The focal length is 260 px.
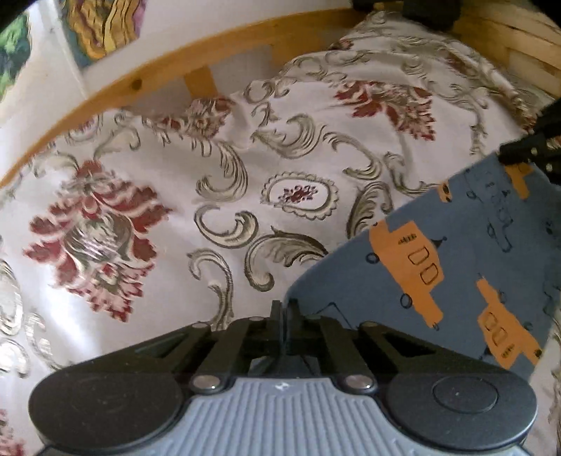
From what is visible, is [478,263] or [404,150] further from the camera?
[404,150]

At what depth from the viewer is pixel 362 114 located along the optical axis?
10.36 inches

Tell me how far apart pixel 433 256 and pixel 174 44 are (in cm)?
53.8

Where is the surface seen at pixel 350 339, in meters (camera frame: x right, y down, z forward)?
(0.024, 0.035, 0.088)

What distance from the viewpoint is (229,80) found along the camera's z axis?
0.42m

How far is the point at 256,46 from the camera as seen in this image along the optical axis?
398 mm

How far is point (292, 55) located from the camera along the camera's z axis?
1.436 ft

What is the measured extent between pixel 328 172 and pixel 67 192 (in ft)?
0.94

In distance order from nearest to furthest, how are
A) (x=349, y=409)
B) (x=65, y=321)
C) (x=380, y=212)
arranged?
(x=349, y=409)
(x=65, y=321)
(x=380, y=212)

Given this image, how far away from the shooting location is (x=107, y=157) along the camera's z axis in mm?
249

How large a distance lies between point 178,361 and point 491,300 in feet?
0.70

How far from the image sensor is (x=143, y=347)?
2.83 inches

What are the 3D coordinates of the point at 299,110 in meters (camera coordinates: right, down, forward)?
(0.020, -0.166, 0.295)

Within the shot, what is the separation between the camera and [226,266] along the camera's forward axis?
206 millimetres

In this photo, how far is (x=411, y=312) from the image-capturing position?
0.16m

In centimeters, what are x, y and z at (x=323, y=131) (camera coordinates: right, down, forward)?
(4.3, -12.2, 26.5)

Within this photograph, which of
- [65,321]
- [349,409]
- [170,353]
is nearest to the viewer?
[349,409]

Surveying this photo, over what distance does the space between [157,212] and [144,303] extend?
0.283 ft

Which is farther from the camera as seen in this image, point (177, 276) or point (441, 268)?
point (177, 276)

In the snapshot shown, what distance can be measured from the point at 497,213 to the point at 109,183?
0.40 m

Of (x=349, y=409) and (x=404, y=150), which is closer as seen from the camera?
(x=349, y=409)

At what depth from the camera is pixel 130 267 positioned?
20.2cm

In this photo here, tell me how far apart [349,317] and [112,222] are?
0.741ft
